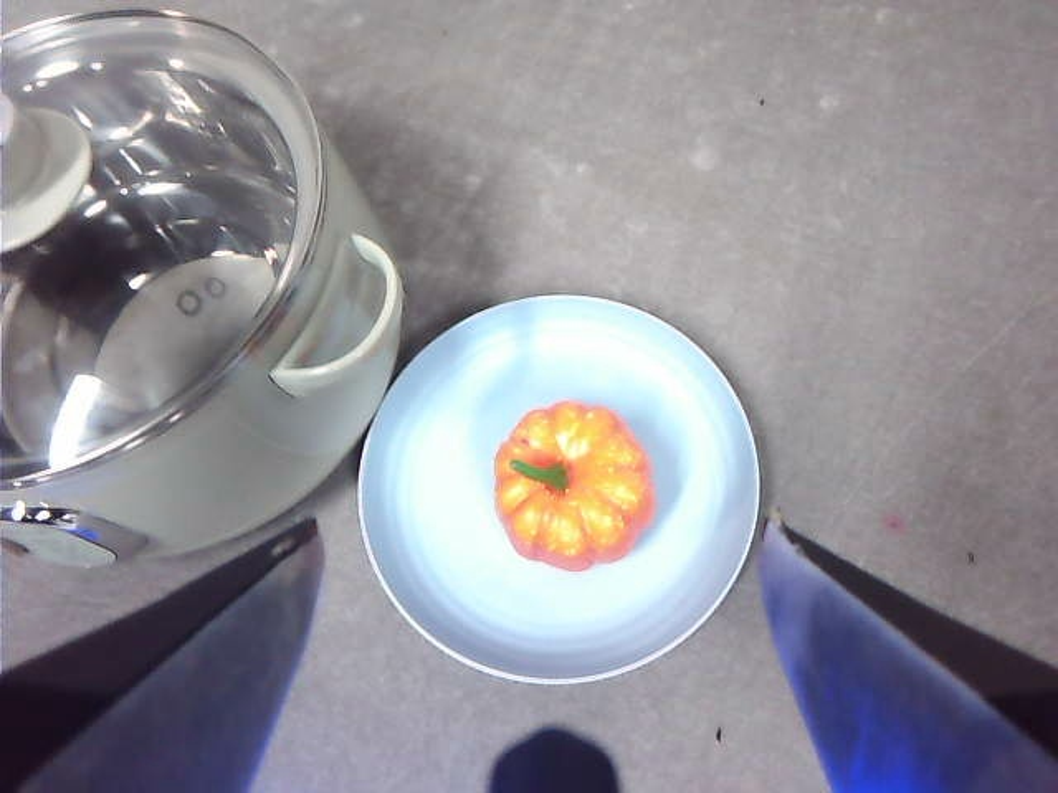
Question: Down or up in the picture: which way must the plate at 516,618 go to end up at the lid at 162,194?
Answer: Up

Question: Camera stays still; the lid at 162,194 moves. Right or left to be horizontally centred?
Answer: Right

Question: Relative position in the image: is the lid at 162,194 right or left of the plate at 516,618?
Answer: Left

Question: Is the plate at 516,618 narrow enough to be grasped by fingers that can open only to 31 cm?
Answer: Yep

